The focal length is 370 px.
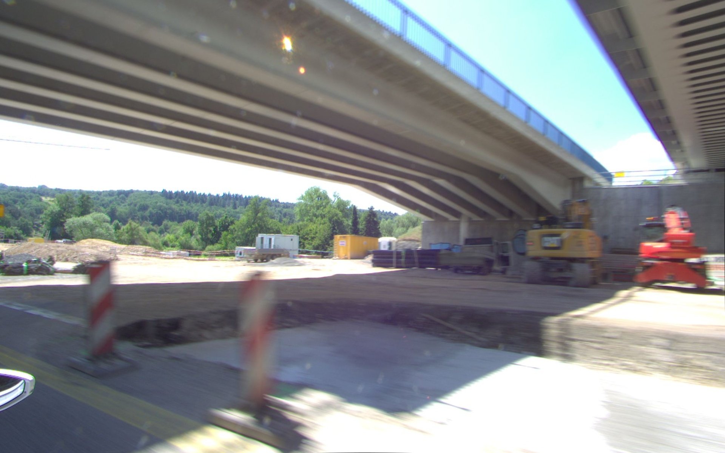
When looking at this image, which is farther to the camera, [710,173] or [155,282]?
[710,173]

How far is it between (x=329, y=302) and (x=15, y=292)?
838 centimetres

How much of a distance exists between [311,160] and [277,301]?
11.2m

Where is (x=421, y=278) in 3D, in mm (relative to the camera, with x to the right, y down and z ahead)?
(3166, 2329, 19996)

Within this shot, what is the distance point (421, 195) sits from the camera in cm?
2681

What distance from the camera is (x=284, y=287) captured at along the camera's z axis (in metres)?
14.1

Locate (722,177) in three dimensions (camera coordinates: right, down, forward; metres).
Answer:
(23.58, -3.54, 24.29)

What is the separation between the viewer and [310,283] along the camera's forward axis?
16558mm

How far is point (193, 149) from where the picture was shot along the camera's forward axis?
17411mm

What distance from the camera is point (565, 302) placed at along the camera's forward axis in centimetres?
1212

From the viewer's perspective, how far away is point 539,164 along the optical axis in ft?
72.3

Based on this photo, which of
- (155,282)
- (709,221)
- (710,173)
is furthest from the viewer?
(710,173)

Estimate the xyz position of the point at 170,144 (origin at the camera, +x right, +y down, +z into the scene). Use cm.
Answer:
(-868, -384, 1672)

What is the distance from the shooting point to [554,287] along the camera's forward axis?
15.3 metres

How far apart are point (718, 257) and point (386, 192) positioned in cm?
2034

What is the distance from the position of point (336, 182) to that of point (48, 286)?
1520 cm

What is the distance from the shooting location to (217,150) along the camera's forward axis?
1827 centimetres

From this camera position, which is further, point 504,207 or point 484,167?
point 504,207

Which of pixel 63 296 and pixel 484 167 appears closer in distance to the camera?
pixel 63 296

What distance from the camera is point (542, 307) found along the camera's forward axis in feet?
35.1

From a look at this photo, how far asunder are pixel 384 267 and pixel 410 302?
1715cm

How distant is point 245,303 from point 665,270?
16.9 m

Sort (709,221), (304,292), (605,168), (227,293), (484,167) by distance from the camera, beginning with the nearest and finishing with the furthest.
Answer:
(227,293) → (304,292) → (484,167) → (709,221) → (605,168)
